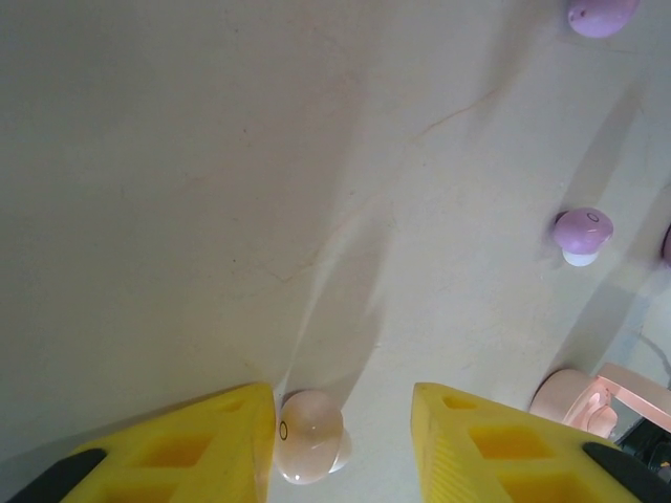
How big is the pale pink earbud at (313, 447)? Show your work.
Real size: about 2.1 cm
Edge pixels: (313, 389), (313, 482)
Apparent size = 482 - 389 = 93 px
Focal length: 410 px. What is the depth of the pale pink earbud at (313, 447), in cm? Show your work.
Distance from the camera = focal length * real size / apparent size = 410 * 2.1 / 93 = 9.3 cm
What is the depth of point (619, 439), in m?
0.34
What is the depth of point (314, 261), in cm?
8.9
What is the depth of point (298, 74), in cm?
7.2
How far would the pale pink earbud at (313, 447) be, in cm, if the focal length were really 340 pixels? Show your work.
Distance from the camera = focal length * real size / apparent size = 340 * 2.1 / 93 = 7.7 cm
